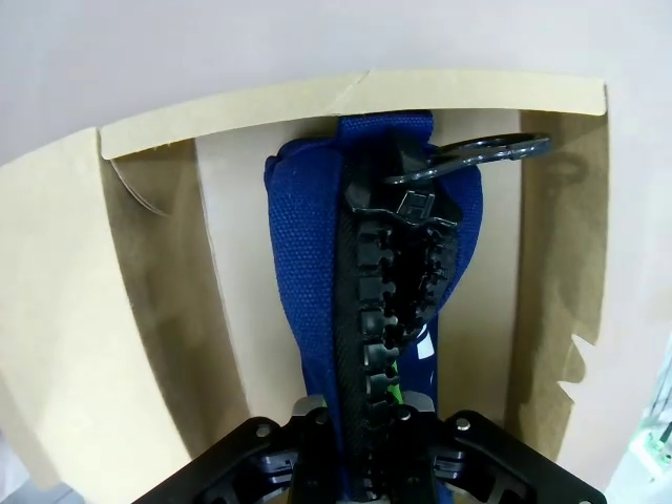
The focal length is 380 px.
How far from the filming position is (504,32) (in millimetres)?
170

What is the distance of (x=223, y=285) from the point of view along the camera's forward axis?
0.222 meters

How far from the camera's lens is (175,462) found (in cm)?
15.5

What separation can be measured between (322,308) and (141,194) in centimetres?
9.8

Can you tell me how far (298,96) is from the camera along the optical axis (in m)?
0.105

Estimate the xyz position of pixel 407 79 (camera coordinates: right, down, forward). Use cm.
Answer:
(2.1, -5.3, 10.3)

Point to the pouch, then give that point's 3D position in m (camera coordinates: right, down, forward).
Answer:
(310, 282), at (-0.007, 0.007, 0.099)

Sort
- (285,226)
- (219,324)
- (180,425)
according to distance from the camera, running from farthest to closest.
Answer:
(219,324)
(180,425)
(285,226)

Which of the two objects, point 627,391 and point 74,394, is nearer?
point 74,394

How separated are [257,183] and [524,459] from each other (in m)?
0.178

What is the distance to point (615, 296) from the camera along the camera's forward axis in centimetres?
21.2

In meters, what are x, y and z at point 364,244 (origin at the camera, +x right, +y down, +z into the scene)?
(0.007, -0.004, 0.097)

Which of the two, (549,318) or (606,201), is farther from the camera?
(549,318)

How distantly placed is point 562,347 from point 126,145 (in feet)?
0.649

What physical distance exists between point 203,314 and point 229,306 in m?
0.027

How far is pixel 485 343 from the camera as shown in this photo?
0.736 feet

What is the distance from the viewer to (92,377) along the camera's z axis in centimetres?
14.8

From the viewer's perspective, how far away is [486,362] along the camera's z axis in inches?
8.99

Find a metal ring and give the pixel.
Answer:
[473, 156]
